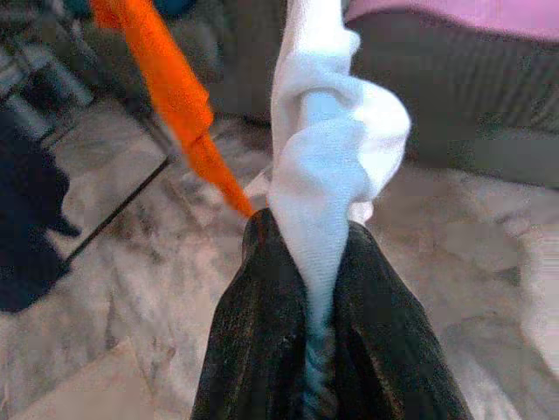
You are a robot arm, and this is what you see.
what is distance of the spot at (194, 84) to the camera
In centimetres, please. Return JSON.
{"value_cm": 55.9}

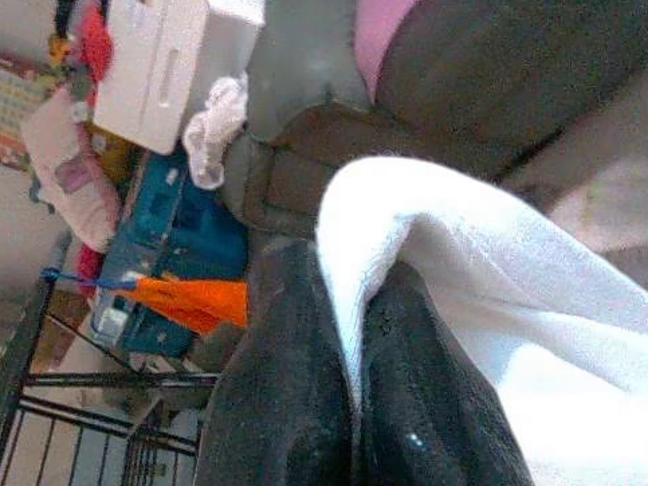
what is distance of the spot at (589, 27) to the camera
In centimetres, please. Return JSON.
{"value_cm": 81.8}

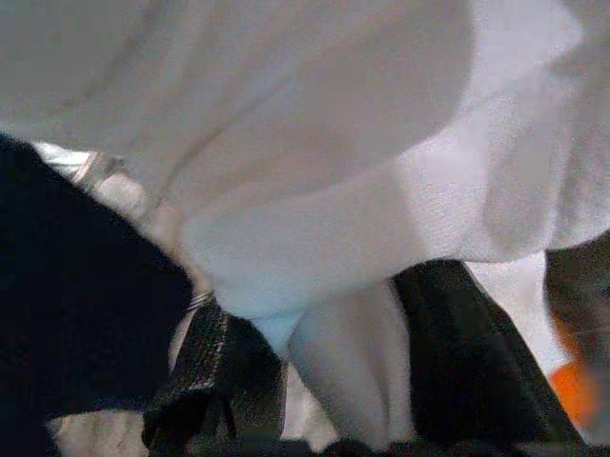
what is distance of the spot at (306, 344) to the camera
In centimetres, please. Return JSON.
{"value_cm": 6.1}

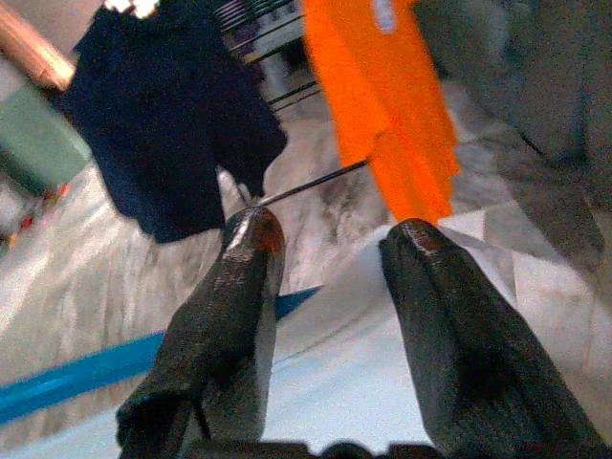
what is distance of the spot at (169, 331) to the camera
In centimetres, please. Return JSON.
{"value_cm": 6.2}

